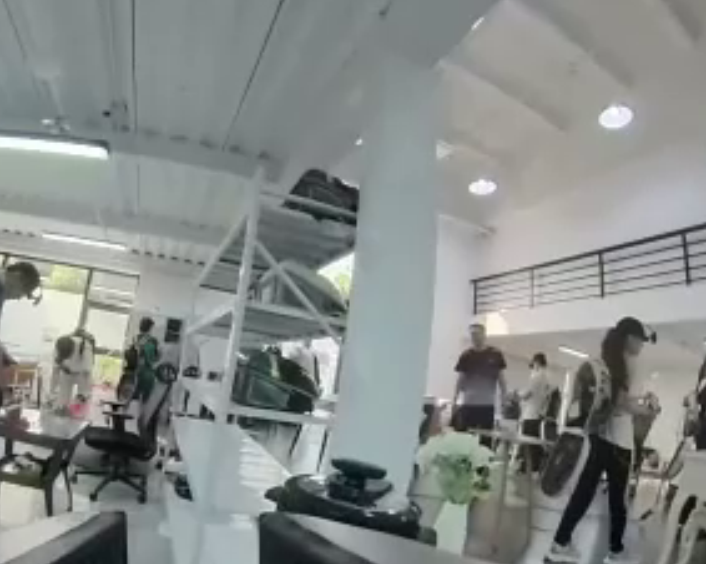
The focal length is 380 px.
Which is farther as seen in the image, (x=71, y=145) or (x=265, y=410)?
(x=71, y=145)

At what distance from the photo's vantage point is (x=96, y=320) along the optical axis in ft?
13.927

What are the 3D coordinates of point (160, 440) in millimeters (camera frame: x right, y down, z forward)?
(-1593, 1402, 2827)

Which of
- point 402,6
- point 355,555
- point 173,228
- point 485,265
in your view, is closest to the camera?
point 355,555

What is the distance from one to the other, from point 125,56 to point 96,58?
8.35 inches

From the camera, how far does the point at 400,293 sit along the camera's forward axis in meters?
1.507

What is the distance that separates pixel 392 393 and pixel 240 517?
81.8cm

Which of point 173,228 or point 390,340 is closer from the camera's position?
point 390,340

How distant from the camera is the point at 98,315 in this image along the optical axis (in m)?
4.278

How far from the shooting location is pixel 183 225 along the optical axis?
4.533 m

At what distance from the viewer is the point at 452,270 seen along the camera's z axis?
25.533ft

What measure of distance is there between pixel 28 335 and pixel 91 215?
1987 mm

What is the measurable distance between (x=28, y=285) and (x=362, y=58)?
7.356 ft

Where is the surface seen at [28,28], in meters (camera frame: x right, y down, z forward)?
(-1.688, -1.629, 1.496)

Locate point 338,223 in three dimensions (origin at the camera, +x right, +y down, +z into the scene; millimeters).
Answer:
(-61, -261, 1762)

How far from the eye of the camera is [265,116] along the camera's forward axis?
264.4 centimetres

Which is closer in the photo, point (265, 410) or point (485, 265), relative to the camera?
point (265, 410)

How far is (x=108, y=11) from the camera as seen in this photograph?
1582 mm

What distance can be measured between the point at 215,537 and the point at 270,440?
145.23 inches

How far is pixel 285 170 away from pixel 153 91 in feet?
4.023

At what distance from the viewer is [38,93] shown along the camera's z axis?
80.06 inches

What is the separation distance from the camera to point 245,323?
2089 mm

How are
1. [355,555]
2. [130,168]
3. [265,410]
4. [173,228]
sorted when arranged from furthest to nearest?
[173,228] → [130,168] → [265,410] → [355,555]
